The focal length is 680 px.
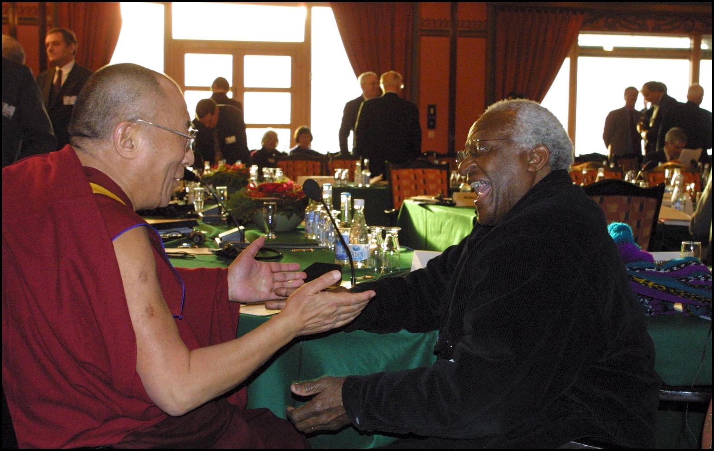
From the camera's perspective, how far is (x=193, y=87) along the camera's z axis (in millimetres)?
9844

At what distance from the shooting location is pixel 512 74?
33.2 ft

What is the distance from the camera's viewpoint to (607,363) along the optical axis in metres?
1.40

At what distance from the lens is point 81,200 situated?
1.13 meters

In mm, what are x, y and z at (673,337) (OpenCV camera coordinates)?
(823, 289, 1773)

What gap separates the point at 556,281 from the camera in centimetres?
127

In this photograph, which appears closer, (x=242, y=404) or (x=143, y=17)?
(x=242, y=404)

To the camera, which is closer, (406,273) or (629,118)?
(406,273)

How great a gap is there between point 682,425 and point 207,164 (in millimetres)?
4196

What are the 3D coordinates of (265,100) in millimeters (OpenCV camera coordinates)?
(-1348, -1837, 10039)

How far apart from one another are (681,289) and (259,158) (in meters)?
6.85

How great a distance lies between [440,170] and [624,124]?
15.4 ft

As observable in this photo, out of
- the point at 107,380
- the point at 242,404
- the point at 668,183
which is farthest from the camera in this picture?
the point at 668,183

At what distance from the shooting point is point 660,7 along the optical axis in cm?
1020

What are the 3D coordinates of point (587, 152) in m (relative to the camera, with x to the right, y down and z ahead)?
(3.64, -1.14, 10.77)

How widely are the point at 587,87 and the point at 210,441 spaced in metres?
10.4

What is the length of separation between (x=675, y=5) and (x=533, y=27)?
222cm

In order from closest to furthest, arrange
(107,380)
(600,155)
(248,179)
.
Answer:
(107,380) < (248,179) < (600,155)

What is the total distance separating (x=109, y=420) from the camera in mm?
1217

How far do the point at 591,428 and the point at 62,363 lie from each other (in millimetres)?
1028

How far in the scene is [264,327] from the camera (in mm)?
1319

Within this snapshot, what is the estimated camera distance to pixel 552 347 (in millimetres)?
1256

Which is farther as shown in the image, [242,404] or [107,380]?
[242,404]
